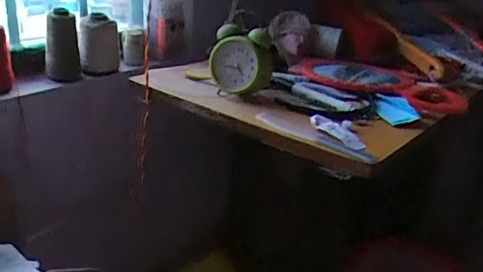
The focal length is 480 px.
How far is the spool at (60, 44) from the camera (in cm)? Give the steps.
Edges: (63, 7), (63, 82)
Actual size ≈ 12.3 cm
Apparent size = 82 - 7 = 75 px
Depth = focal length * actual size / apparent size = 480 * 12.3 / 75 = 78.7 cm
